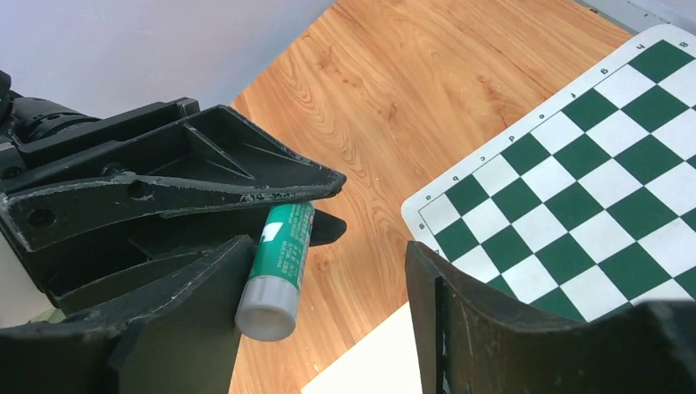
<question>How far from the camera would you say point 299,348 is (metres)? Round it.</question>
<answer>Approximately 0.47 m.</answer>
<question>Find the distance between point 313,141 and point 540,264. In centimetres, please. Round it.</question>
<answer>Approximately 36 cm.</answer>
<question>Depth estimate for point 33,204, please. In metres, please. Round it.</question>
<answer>Approximately 0.13 m.</answer>
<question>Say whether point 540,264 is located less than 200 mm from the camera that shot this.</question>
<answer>No.</answer>
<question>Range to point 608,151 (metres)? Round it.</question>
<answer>Approximately 0.37 m.</answer>
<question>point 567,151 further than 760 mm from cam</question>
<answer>No.</answer>
